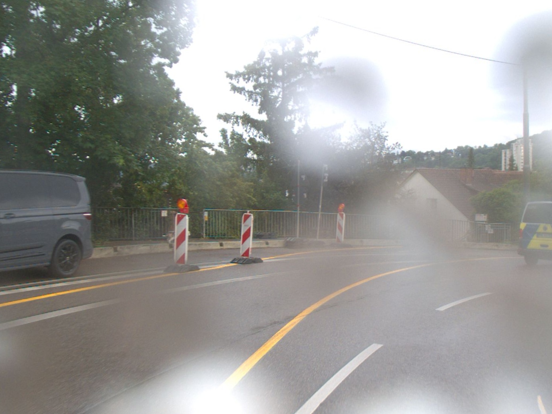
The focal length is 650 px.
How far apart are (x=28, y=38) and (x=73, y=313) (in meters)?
9.03

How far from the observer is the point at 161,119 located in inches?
757

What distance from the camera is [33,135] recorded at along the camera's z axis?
16.8m

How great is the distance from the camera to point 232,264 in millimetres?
15645

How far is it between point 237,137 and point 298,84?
6156 mm

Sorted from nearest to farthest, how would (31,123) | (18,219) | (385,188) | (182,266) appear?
(18,219) < (182,266) < (31,123) < (385,188)

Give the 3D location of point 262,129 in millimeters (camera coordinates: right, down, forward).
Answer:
(-679, -3608, 31892)

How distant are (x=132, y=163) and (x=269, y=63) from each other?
2032 centimetres

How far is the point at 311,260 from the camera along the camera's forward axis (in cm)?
1736

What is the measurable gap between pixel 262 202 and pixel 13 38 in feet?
52.4

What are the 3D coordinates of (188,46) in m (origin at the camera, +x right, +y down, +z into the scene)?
(-2.32, -4.04, 17.16)

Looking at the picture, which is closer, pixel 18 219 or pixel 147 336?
pixel 147 336

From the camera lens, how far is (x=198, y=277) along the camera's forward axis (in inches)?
509

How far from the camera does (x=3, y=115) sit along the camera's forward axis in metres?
15.6

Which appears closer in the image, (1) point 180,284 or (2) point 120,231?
(1) point 180,284

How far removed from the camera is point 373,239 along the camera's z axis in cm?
2911

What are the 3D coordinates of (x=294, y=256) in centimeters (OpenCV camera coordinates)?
(54, 133, 1843)

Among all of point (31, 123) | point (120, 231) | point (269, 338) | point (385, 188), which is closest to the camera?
point (269, 338)

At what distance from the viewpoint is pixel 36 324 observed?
25.8 feet

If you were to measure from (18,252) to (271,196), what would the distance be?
18.1 meters

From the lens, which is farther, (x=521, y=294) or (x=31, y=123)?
(x=31, y=123)

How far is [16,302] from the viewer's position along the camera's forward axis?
955 centimetres

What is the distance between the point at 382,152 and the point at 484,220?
326 inches
